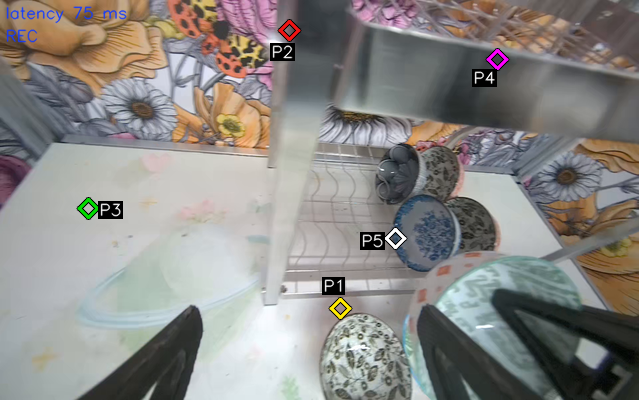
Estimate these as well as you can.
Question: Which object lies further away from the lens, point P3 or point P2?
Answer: Point P3

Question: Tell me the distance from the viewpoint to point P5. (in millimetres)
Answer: About 418 millimeters

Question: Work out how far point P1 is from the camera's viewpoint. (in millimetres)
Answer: About 366 millimeters

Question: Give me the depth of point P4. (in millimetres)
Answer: About 81 millimeters

